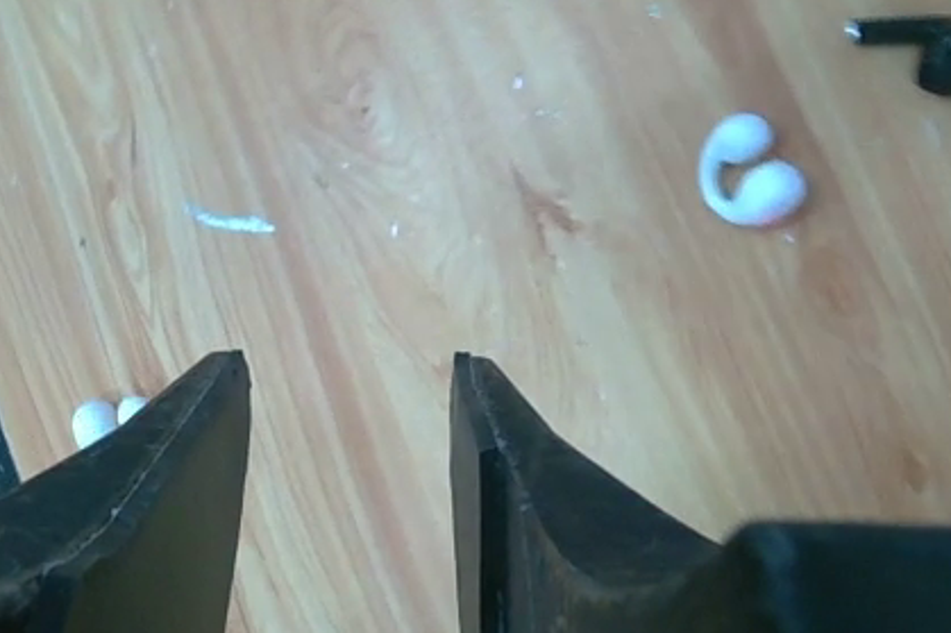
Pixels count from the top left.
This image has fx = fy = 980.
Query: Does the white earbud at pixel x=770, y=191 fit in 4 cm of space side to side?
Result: yes
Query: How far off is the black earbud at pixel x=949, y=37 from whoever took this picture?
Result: 22.5 cm
